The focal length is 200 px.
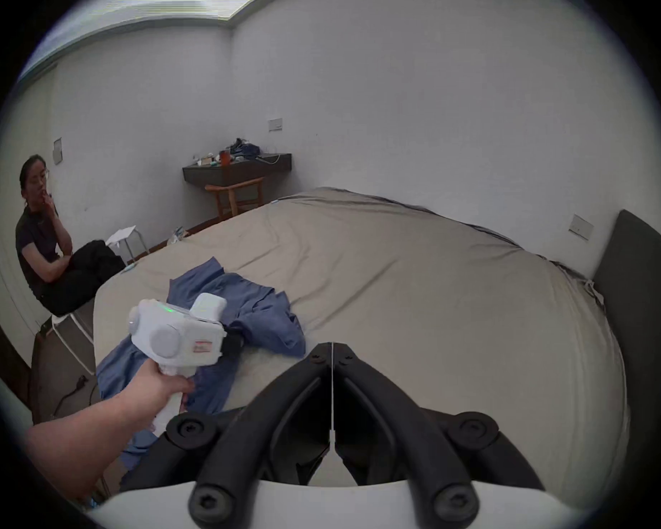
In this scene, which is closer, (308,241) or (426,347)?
(426,347)

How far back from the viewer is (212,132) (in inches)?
59.25

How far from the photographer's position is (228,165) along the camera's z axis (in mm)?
1065

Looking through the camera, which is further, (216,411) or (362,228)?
(362,228)

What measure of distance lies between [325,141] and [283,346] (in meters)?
1.300

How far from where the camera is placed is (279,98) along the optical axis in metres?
1.211

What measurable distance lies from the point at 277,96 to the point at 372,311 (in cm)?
168.5

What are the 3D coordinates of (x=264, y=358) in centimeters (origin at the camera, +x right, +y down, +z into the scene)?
(-12.6, 18.1, 35.3)

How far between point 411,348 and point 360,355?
109 mm

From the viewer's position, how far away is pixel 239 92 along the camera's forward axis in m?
1.374

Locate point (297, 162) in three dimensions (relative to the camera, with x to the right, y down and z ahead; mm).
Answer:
(-253, -787, 1432)

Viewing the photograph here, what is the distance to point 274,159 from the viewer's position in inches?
51.13

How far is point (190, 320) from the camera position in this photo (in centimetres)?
19.5

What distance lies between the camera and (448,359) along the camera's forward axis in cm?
34.7

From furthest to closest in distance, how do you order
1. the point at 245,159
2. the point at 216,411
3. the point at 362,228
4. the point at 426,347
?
the point at 245,159
the point at 362,228
the point at 426,347
the point at 216,411

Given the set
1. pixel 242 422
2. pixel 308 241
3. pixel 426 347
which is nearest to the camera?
pixel 242 422

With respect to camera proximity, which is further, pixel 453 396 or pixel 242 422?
pixel 453 396

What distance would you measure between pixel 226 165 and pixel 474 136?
1398 mm

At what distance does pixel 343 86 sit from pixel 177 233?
1.510m

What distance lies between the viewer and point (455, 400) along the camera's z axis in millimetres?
272

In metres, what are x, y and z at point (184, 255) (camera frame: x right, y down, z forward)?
(-0.564, -0.035, 0.657)

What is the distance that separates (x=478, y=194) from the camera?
83.8cm

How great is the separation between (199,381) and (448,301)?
0.601 meters
